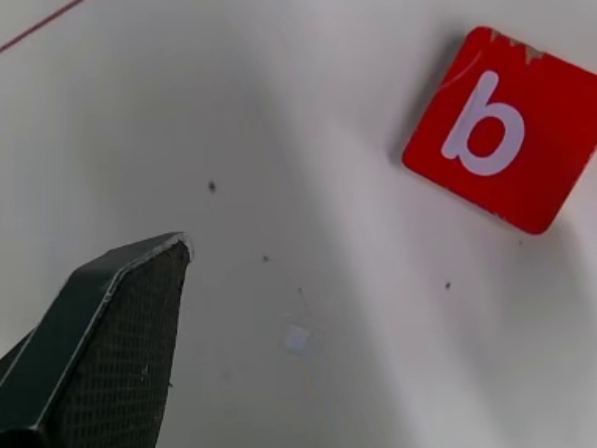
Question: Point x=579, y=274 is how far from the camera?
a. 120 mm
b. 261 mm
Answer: a

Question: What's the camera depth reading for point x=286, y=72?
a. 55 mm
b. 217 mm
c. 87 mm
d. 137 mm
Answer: d

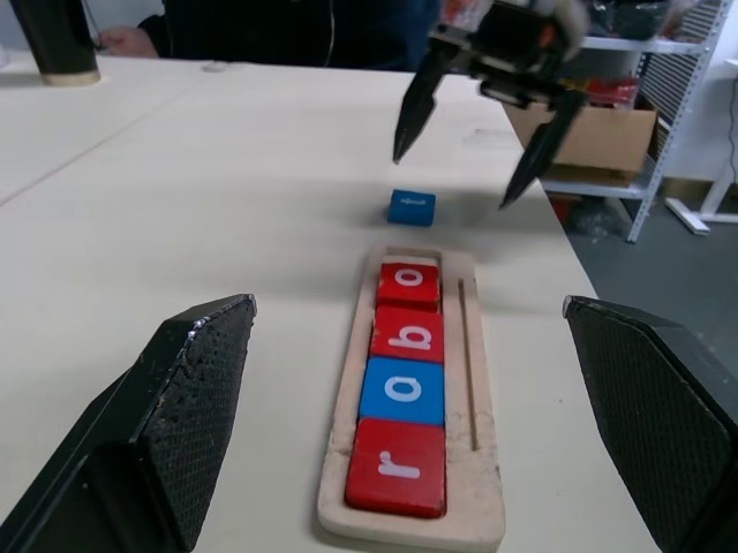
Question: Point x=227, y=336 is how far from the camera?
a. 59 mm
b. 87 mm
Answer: b

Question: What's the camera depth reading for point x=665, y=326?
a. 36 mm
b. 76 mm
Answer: b

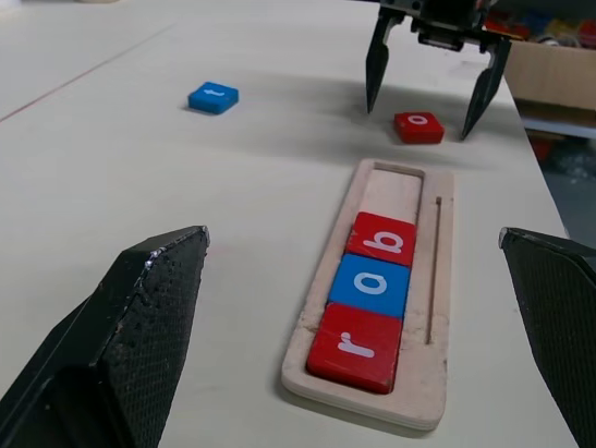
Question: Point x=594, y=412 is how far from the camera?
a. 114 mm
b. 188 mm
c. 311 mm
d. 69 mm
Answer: d

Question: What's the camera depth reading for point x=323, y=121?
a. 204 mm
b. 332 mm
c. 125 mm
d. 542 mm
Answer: b

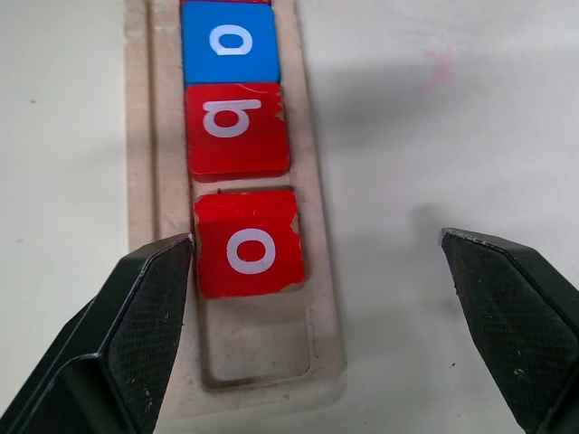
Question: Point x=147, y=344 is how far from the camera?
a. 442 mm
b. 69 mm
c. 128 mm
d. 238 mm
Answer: b

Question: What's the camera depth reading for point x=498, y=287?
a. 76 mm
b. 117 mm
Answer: a

